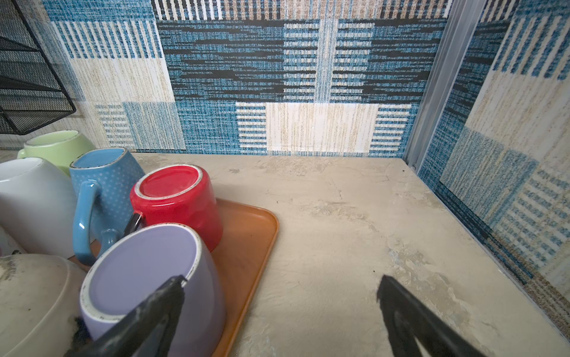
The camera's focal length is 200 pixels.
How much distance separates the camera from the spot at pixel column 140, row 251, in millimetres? 166 millimetres.
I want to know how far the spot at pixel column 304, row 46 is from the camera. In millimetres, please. 403 millimetres.
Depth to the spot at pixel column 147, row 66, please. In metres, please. 0.431 metres.
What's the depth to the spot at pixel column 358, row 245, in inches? 10.4 inches.
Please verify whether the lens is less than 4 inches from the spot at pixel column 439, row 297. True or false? False.
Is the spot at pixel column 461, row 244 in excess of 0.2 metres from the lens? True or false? True.
